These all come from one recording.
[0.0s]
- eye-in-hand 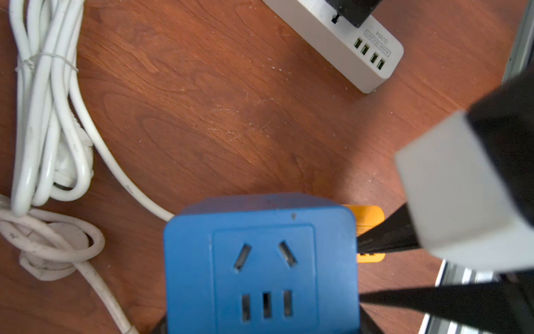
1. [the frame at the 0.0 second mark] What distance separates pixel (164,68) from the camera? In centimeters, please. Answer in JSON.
{"answer_cm": 22.2}
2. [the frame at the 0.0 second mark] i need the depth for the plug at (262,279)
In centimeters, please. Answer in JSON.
{"answer_cm": 6.9}
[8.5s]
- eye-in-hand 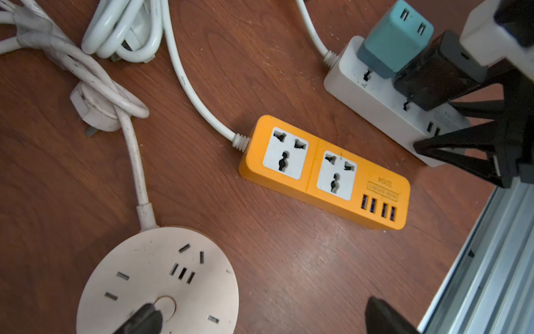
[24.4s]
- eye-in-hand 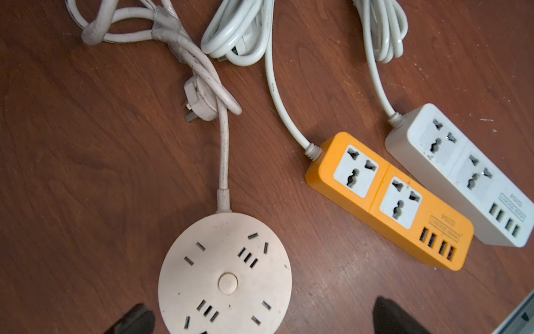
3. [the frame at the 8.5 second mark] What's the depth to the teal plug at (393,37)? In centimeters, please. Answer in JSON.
{"answer_cm": 19.8}
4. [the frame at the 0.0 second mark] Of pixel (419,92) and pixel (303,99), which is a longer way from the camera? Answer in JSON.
{"answer": "pixel (419,92)"}
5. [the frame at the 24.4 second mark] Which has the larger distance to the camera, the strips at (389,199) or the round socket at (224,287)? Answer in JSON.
{"answer": "strips"}
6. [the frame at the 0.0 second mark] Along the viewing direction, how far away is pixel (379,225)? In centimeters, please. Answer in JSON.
{"answer_cm": 13.1}
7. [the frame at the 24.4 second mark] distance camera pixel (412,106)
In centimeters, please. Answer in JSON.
{"answer_cm": 26.1}
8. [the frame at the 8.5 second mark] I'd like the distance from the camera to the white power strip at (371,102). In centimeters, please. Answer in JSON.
{"answer_cm": 23.4}
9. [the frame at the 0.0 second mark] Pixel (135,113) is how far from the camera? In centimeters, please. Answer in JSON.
{"answer_cm": 21.1}
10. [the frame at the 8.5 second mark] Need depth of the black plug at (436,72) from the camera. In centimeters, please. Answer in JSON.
{"answer_cm": 20.2}
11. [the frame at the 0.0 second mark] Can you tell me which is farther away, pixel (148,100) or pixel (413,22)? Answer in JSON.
{"answer": "pixel (413,22)"}
